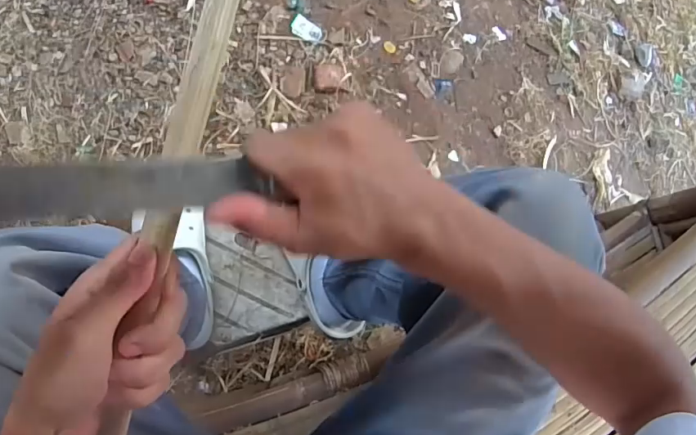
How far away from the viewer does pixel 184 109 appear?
0.234 meters

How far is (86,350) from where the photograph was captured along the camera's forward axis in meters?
0.204

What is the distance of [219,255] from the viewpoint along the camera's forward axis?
0.731 meters

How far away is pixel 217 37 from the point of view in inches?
9.08

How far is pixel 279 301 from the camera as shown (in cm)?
74.6

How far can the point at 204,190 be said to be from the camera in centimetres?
22.9

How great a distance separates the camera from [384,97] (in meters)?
1.347
